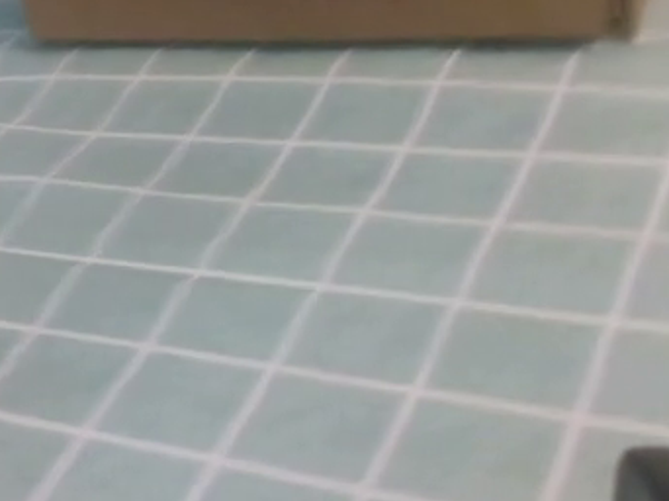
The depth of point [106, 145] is 0.497 metres.
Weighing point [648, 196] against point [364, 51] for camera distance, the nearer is point [648, 196].
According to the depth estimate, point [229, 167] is 0.463 metres from the camera.
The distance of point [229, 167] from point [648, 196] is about 0.158 metres.
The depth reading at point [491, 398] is 0.339 metres.
